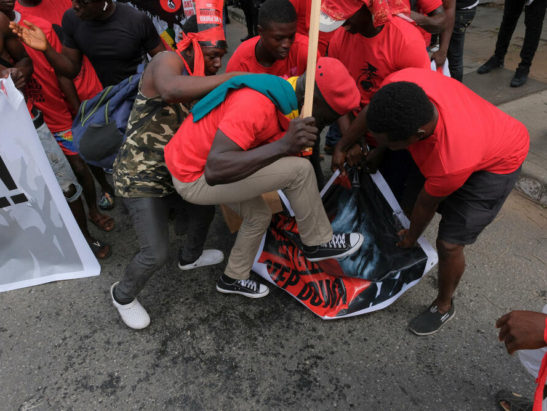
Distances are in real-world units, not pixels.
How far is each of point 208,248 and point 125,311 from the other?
0.87m

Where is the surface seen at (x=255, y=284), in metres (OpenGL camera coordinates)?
(-0.13, -0.54, -2.76)

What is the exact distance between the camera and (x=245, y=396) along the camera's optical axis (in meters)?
2.20

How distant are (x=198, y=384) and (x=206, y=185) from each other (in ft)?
3.65

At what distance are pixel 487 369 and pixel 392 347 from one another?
510mm

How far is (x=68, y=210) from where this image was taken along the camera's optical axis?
9.31 ft

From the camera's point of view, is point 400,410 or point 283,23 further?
point 283,23

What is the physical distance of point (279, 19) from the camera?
2611 mm

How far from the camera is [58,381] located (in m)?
2.32

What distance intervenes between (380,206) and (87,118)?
75.3 inches

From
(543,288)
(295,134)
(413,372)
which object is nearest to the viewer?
(295,134)

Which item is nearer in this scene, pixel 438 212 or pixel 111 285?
pixel 438 212

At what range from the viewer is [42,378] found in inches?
92.3

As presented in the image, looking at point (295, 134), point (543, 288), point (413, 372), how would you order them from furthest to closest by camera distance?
point (543, 288)
point (413, 372)
point (295, 134)

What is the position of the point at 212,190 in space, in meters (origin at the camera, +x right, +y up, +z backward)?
(-0.32, 0.08, -2.14)

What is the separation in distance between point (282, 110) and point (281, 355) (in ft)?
4.65

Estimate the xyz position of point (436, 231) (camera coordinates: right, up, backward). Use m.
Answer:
(1.31, -0.21, -3.23)

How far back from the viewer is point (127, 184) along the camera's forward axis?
2.32 m

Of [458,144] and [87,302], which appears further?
[87,302]

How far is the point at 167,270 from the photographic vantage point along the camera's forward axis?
10.00 ft

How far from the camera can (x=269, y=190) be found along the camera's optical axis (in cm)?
216

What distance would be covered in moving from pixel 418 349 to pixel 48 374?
7.12ft

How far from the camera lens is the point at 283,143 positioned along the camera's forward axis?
185cm
